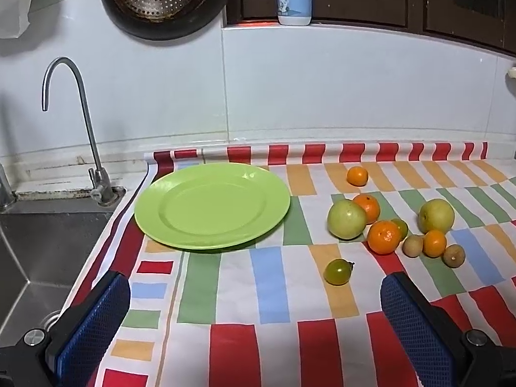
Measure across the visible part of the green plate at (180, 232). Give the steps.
Actual size ≈ 21.9 cm
Edges: (134, 210), (290, 202)
Size in pixels = √((290 - 134)² + (210 - 202)²) = 156 px
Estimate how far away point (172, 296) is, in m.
0.292
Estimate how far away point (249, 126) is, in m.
0.544
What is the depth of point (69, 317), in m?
0.072
